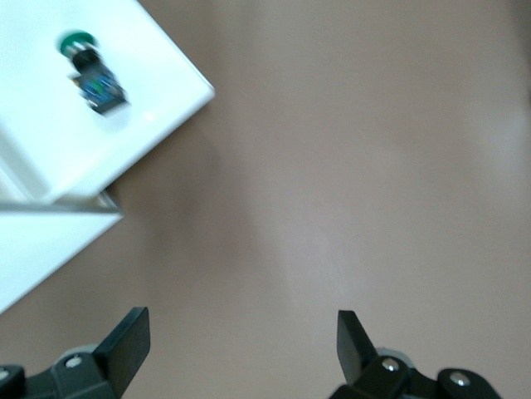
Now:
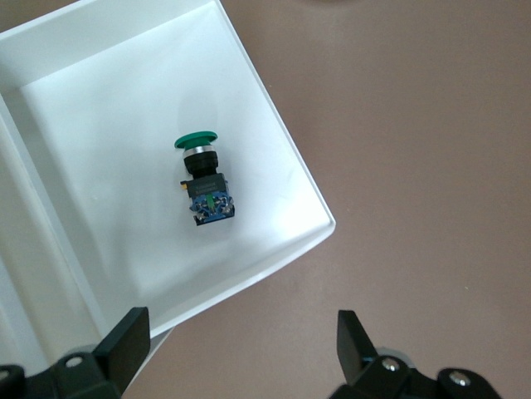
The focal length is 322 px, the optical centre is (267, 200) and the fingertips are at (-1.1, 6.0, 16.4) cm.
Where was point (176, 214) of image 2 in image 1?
[72, 104]
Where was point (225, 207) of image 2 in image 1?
[110, 88]
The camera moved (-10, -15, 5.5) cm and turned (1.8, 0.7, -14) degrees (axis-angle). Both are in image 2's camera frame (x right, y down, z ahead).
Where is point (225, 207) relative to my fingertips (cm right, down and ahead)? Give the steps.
In image 1: (110, 88)
Lens distortion: small
Without the rotation = (110, 88) rotated by (-1.8, -0.7, 14) degrees = (137, 64)
Parallax in y = 64 - 207 = -143 px
Pixels from centre = 64 - 200 = -136 px
Depth = (focal length * move down - pixels from centre * move ahead) / parallax = (322 * (-15) - (-136) * 5.5) / (-143) = (-4830 - (-748)) / (-143) = -4082 / (-143) = 28.5 cm
Right of the camera = (x - centre x) * depth / focal length = (225 - 267) * 28.5 / 322 = -3.7 cm
Down from the camera = (y - centre y) * depth / focal length = (207 - 200) * 28.5 / 322 = 0.6 cm
From the fingertips = (right, down, depth) - fingertips = (-3.7, 0.6, 28.5) - (-1.1, 6.0, 16.4) = (-2.6, -5.4, 12.1) cm
Between the fingers? no
